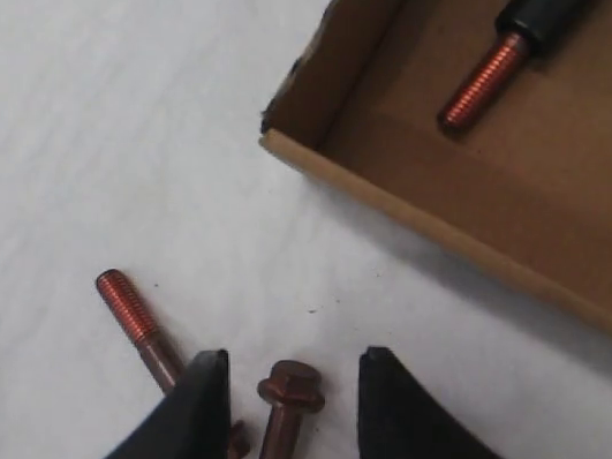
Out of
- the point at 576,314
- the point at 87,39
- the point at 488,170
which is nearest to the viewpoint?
the point at 576,314

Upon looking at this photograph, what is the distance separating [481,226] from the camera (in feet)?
0.548

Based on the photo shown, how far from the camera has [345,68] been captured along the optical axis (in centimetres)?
15.7

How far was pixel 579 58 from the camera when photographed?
16.5 centimetres

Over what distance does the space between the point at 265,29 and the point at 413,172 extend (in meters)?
0.067

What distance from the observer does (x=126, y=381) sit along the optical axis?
0.186 meters

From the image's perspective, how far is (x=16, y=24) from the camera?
199mm

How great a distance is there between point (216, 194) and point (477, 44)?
0.093 meters

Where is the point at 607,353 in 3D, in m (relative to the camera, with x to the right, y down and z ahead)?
(0.084, 0.035, 0.162)

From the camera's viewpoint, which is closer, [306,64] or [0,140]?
[306,64]

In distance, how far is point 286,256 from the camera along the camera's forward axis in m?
0.178

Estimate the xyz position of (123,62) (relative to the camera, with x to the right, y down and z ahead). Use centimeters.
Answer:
(-6.2, -5.7, 19.1)

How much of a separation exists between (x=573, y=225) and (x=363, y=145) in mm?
64

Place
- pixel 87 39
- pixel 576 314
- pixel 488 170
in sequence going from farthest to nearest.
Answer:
pixel 87 39
pixel 488 170
pixel 576 314

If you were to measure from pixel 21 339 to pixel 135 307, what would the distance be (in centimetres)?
4.7

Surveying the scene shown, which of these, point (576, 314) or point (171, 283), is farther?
point (171, 283)

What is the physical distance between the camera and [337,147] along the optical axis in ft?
0.573

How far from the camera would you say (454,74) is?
17.0 centimetres

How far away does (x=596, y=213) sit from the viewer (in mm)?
162

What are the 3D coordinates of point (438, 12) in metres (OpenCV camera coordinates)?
(0.040, -0.066, 0.171)

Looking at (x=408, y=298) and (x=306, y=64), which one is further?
(x=408, y=298)

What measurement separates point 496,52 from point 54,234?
0.153 m

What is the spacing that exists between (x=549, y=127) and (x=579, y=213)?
1.03 inches
